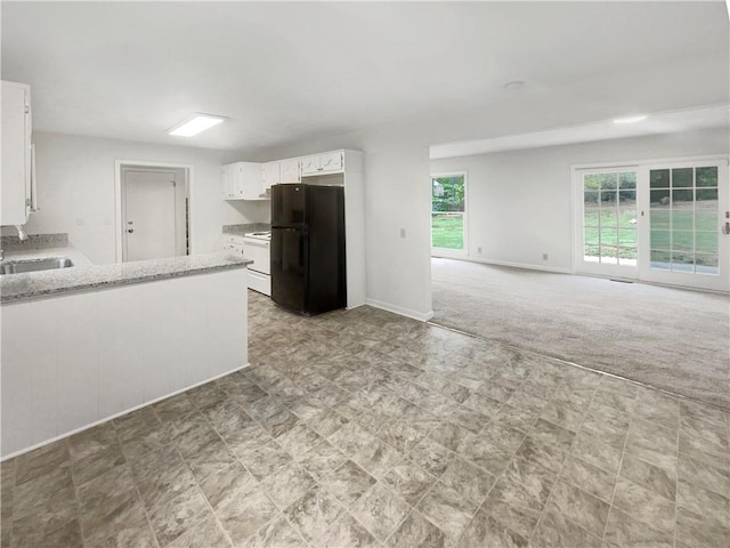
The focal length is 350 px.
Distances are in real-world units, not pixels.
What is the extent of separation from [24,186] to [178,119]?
2.36 m

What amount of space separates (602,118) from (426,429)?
108 inches

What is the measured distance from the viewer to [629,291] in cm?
536

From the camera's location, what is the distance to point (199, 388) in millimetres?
2678

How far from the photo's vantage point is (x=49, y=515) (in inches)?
61.5

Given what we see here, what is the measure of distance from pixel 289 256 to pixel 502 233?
16.6 feet

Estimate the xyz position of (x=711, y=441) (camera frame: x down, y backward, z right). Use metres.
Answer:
(0.96, -2.03, 1.99)

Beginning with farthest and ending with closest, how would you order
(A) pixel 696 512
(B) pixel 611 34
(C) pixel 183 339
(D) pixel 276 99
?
1. (D) pixel 276 99
2. (C) pixel 183 339
3. (B) pixel 611 34
4. (A) pixel 696 512

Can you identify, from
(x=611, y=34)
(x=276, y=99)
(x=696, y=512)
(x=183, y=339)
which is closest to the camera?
(x=696, y=512)

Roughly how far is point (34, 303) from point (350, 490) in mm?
2023

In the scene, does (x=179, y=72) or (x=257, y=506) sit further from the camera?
(x=179, y=72)

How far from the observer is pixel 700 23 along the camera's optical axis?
1.99 m

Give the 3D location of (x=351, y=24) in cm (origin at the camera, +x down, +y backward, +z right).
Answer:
(-140, -198, -7)

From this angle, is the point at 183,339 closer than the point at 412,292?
Yes

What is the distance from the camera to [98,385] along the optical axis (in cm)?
224

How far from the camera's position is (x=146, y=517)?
5.10 feet

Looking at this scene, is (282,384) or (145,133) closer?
(282,384)

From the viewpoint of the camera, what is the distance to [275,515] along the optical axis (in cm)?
157

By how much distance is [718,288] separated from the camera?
17.4 ft

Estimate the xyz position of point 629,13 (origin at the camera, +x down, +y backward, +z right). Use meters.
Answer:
(-1.39, -1.89, 1.41)

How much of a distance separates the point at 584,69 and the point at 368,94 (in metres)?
1.68

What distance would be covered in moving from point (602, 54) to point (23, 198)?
12.0 feet

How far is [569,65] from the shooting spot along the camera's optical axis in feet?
8.33
